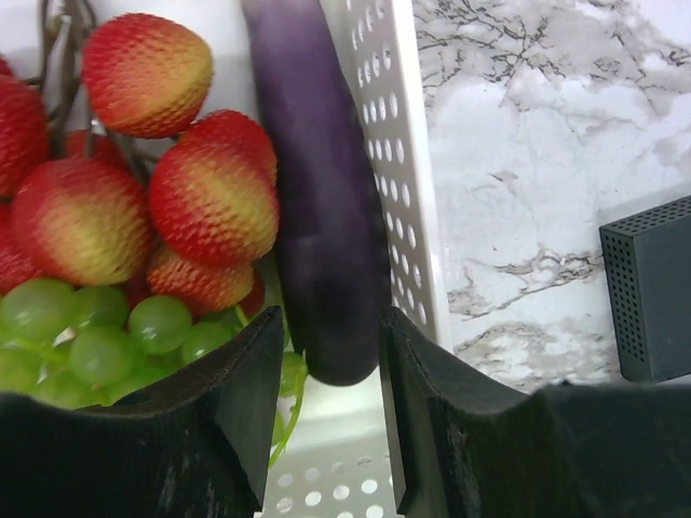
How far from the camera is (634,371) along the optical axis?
0.246 metres

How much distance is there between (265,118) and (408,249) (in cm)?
7.8

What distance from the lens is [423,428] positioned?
2.80 inches

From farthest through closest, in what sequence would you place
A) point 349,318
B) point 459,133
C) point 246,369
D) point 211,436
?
point 459,133 > point 349,318 > point 246,369 > point 211,436

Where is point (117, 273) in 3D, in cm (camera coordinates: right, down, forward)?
(-6.5, 0.3, 11.7)

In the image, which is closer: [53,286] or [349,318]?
[53,286]

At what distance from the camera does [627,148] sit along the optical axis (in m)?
0.222

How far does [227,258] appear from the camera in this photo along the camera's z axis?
0.121m

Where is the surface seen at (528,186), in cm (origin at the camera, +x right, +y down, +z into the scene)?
(9.5, -4.0, 22.2)

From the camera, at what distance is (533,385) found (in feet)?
0.841

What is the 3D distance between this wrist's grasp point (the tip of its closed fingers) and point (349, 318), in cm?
3.6

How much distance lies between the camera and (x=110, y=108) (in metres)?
0.124

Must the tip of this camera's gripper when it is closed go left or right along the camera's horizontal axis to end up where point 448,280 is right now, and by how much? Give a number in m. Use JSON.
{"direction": "right", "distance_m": 0.060}

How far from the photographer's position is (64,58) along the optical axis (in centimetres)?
16.5

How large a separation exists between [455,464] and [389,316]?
7.6 centimetres

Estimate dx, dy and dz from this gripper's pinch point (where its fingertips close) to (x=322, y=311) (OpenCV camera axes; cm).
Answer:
(-0.6, 0.2, 3.3)

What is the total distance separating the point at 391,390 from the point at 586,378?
7.90 inches

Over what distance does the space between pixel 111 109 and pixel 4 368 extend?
8.3cm

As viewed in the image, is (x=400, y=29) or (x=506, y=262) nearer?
(x=400, y=29)

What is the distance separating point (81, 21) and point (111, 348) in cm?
13.2

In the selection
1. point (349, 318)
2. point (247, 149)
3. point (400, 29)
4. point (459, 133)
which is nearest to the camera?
point (400, 29)

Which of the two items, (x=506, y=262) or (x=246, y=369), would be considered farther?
(x=506, y=262)

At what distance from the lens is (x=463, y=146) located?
0.213m

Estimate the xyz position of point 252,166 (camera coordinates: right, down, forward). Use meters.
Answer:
(-0.028, -0.027, 0.122)

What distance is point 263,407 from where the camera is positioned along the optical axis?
11.4 centimetres

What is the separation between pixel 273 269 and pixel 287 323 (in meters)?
0.028

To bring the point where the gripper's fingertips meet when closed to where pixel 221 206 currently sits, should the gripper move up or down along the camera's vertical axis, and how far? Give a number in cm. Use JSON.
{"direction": "up", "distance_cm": 3.4}
